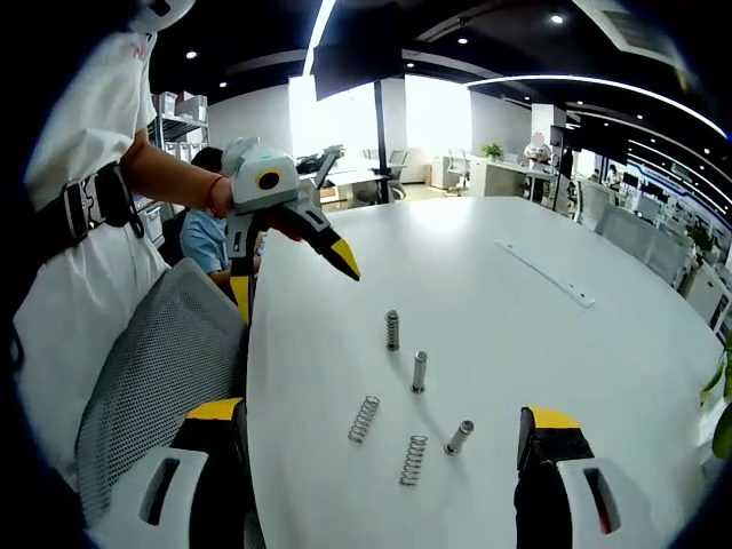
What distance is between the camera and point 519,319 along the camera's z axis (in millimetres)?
332

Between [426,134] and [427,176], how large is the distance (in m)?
0.92

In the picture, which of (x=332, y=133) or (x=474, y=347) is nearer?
(x=474, y=347)

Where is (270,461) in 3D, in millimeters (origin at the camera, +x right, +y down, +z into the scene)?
(-105, 168, 183)

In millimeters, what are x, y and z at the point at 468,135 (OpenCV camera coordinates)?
(1965, -3356, 4112)

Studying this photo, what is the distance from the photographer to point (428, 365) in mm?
280

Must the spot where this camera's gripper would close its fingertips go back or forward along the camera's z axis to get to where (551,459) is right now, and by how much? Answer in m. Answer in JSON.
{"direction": "back", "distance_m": 0.049}

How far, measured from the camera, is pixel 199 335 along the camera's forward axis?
10.16 inches

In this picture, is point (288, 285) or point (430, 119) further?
point (430, 119)

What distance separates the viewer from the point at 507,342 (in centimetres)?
29.8

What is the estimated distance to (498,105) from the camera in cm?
377.1

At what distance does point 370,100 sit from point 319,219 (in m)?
4.50

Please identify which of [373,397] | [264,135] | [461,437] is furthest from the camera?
[264,135]

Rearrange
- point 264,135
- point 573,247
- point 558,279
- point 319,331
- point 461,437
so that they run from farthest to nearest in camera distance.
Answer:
point 264,135 → point 573,247 → point 558,279 → point 319,331 → point 461,437

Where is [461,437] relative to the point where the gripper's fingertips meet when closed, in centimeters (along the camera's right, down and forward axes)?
(6.6, 5.7, 4.0)

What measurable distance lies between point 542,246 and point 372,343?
0.56m

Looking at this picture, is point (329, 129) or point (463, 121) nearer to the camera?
point (329, 129)

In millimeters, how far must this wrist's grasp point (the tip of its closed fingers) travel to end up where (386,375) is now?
151

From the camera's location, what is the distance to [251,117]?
9.664 ft

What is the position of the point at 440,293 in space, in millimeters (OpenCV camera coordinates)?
(109, 0, 399)

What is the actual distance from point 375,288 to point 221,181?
0.995ft

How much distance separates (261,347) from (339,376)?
0.13 meters

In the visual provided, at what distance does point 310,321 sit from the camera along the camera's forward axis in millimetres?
357

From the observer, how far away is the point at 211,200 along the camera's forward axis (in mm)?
262

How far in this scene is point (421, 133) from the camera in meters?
3.96

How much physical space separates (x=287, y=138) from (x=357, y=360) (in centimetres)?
438.3

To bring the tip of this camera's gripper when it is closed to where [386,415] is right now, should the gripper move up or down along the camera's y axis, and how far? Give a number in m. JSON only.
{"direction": "down", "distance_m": 0.065}
